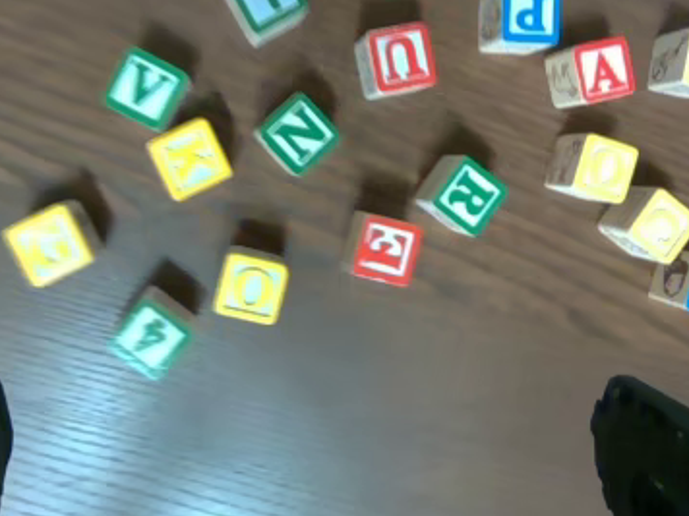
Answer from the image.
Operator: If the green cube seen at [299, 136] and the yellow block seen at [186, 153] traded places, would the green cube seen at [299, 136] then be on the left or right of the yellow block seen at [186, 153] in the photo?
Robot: left
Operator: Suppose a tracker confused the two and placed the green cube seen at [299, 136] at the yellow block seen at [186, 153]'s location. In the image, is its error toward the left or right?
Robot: left
